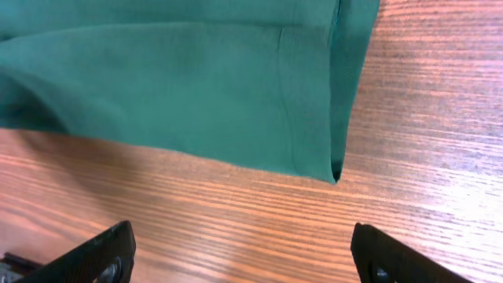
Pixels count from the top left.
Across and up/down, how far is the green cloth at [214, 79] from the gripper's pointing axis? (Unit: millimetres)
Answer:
left by 25; up by 36
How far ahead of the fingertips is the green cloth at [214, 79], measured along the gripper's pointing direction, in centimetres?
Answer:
11.0
